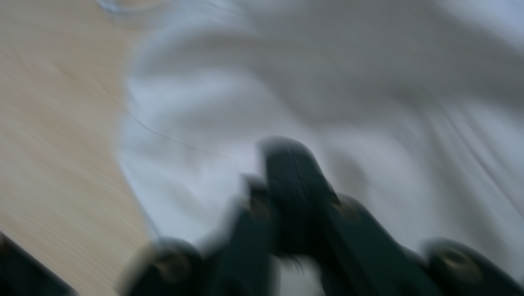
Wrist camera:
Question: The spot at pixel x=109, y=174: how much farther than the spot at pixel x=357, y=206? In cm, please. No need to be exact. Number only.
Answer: 12

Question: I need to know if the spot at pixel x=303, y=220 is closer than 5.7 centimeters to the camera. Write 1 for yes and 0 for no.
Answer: 0

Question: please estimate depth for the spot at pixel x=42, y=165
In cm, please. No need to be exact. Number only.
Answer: 20

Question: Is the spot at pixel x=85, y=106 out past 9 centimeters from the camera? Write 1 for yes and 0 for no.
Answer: 1

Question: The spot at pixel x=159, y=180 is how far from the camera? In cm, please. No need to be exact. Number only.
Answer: 18

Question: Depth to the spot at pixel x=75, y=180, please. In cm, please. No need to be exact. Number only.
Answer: 19

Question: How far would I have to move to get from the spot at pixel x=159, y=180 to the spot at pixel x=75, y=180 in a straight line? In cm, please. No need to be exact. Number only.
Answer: 7

